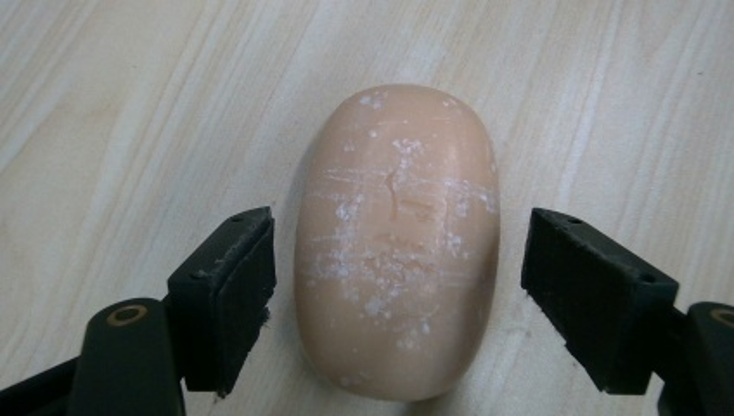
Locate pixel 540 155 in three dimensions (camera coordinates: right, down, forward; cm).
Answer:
(6.1, -1.9, 13.1)

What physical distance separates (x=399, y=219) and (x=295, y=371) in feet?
0.203

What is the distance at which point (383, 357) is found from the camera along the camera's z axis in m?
0.095

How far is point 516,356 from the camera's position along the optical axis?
4.77 inches

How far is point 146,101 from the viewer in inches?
5.22

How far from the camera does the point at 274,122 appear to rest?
13.2 cm

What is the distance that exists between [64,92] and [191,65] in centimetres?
4.6

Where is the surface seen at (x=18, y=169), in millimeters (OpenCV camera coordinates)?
(-120, -14, 129)

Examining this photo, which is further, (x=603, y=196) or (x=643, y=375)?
(x=603, y=196)

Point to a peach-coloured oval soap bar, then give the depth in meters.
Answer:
(399, 252), 0.098 meters

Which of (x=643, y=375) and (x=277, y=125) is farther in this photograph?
(x=277, y=125)

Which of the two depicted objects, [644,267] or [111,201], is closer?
[644,267]

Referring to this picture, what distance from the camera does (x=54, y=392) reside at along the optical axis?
2.29 inches

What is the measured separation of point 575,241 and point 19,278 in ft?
0.542

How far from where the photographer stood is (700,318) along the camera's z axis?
61 millimetres

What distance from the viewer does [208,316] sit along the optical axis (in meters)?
0.065

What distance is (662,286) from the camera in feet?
0.209

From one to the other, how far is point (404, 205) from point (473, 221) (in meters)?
0.019
